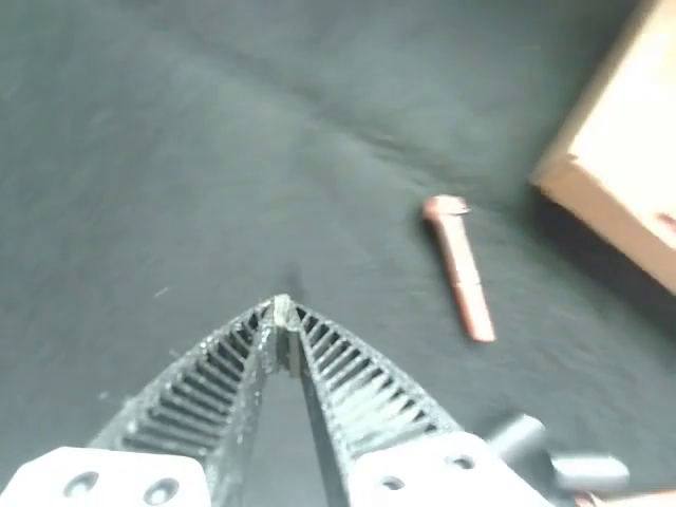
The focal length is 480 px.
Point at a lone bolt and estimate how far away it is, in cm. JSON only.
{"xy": [459, 266], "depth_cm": 23.9}
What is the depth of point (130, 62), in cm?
22.8
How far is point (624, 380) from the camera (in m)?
0.250
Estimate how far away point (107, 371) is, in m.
0.205
